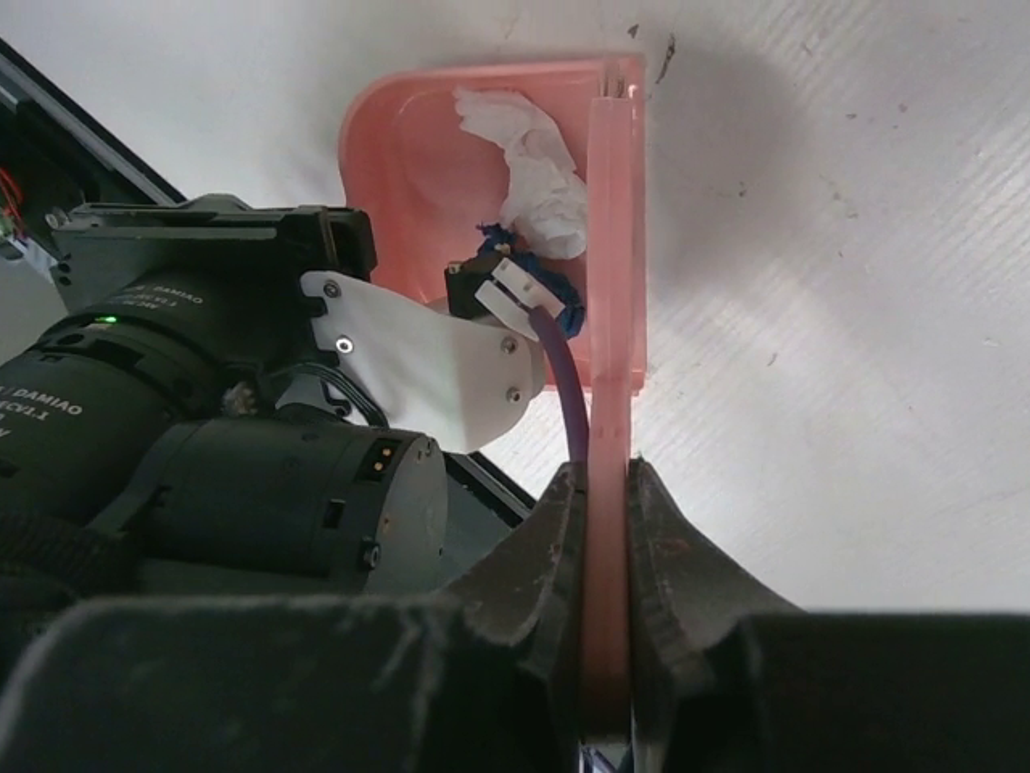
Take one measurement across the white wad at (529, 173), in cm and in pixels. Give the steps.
Physical span ≈ 7.1 cm
Opposite edges: (496, 91), (564, 258)
Span in the image = √((564 - 496)² + (258 - 91)²) = 180 px
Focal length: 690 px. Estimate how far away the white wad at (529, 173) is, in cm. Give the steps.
Distance = focal length × physical span / span in the image = 690 × 7.1 / 180 = 27.2 cm
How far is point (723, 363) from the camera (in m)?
0.31
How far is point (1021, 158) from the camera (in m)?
0.23
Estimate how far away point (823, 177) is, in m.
0.26
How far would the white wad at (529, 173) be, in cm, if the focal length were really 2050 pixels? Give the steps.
Distance = focal length × physical span / span in the image = 2050 × 7.1 / 180 = 80.9 cm
